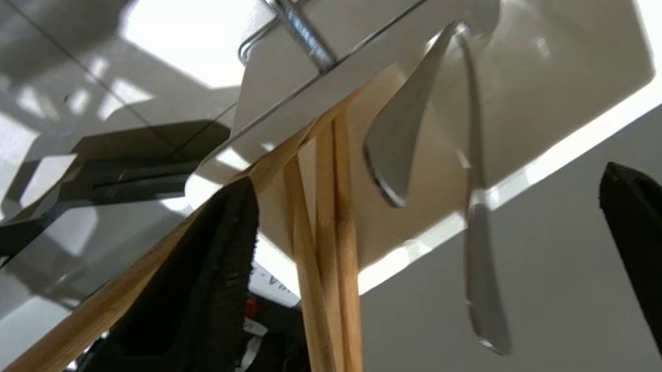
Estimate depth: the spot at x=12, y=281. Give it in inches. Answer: 22.9 inches
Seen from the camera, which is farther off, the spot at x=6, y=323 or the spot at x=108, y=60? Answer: The spot at x=108, y=60
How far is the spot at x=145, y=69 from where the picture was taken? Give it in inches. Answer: 28.3 inches
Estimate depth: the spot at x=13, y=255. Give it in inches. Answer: 22.9 inches
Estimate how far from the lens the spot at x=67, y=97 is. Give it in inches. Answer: 28.8 inches
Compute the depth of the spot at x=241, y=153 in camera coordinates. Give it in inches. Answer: 6.8 inches
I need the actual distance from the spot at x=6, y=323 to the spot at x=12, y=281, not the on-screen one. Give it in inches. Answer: 2.0 inches
